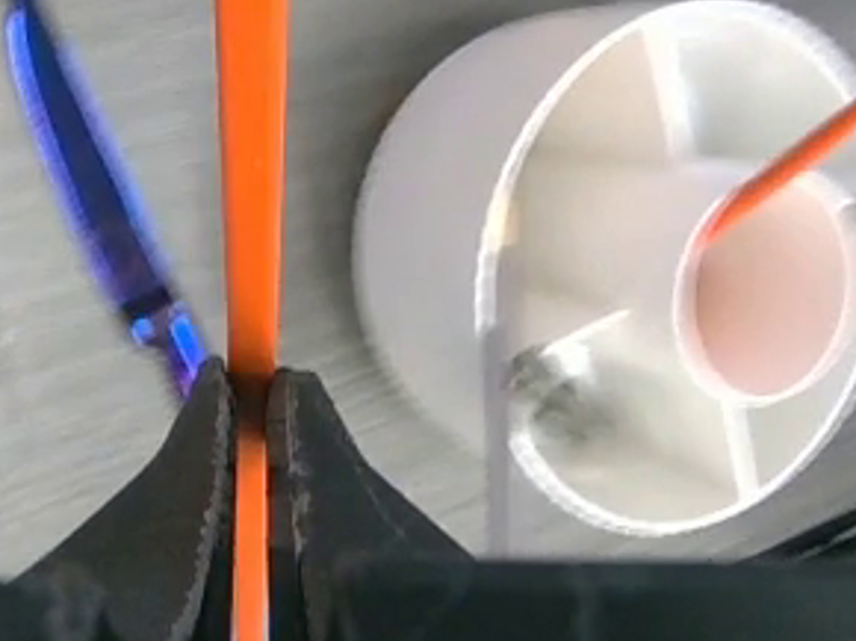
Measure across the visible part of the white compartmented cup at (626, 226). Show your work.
Physical size ≈ 14.7 cm
Opposite edges: (610, 10), (650, 532)
Size in pixels = √((650 - 610)² + (532 - 10)²) = 524 px
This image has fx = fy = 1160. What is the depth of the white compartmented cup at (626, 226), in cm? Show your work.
Distance from the camera = focal length · physical size / size in pixels = 1160 · 14.7 / 524 = 32.5 cm
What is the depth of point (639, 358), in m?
0.32
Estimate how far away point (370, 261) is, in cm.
36.0
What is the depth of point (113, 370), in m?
0.35
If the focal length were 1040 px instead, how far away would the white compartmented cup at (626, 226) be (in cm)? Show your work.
Distance from the camera = focal length · physical size / size in pixels = 1040 · 14.7 / 524 = 29.2 cm
